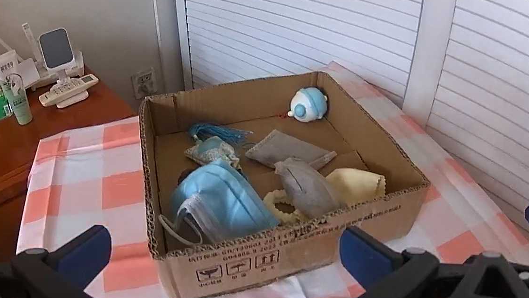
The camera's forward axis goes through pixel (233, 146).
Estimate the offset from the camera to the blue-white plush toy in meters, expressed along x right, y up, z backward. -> (0.112, 0.057, -0.452)
